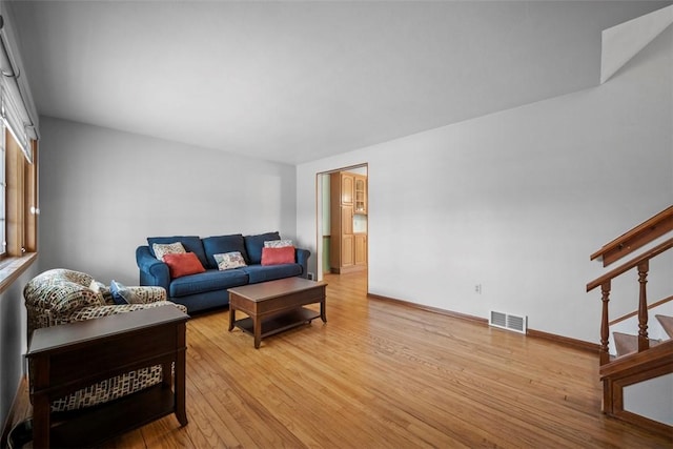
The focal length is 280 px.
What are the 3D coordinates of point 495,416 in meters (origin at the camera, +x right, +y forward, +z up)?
(0.95, 1.66, -1.15)

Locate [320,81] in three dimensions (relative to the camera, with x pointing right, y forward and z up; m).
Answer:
(-0.14, 2.40, 1.24)

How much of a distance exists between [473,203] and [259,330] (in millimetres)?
2729

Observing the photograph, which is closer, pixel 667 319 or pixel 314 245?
pixel 667 319

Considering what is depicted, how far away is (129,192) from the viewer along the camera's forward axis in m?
3.77

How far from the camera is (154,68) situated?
2168 millimetres

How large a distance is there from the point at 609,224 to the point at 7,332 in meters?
4.45

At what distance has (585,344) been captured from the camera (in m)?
2.54

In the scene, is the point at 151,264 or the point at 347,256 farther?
the point at 347,256

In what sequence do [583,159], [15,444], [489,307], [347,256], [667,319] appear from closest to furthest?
[15,444] < [667,319] < [583,159] < [489,307] < [347,256]

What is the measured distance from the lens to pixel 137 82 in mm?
2371

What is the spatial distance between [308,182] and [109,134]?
3.08 meters

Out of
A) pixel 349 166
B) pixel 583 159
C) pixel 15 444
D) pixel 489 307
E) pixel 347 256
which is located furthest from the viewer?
pixel 347 256

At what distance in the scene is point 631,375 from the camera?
5.35ft

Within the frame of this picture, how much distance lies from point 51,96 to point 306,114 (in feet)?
8.07

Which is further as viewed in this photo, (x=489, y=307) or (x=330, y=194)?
(x=330, y=194)

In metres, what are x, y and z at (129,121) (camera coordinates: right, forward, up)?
(-2.48, 3.32, 1.24)

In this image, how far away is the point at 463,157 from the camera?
334cm

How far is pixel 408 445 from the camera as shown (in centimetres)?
144

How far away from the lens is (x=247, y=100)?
2.74m

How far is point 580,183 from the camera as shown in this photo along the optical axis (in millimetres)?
2582

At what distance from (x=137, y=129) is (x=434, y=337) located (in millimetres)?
4411

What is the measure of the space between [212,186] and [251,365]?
3.22 meters
